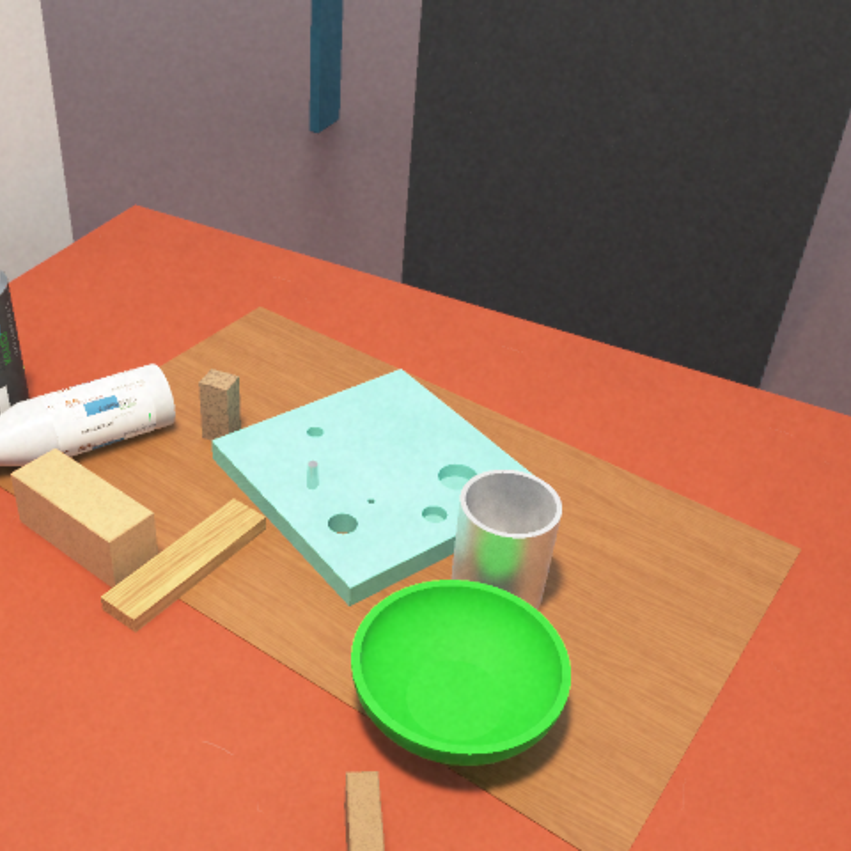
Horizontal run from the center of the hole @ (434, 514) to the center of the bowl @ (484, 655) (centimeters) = 14.3
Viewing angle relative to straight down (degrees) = 53
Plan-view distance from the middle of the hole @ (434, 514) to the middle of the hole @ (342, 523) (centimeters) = 6.3
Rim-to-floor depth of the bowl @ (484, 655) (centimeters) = 3.4
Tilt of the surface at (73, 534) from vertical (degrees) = 0
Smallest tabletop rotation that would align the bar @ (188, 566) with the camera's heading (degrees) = 31
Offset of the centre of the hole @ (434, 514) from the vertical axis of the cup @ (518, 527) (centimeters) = 6.5
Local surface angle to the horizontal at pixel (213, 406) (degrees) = 90
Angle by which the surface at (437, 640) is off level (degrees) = 33
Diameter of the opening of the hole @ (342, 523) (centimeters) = 2.0
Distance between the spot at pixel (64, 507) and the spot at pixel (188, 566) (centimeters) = 8.5
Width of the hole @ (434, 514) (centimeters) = 1.7
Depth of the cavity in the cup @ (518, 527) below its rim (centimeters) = 7.4
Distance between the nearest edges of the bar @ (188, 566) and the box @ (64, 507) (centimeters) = 0.4
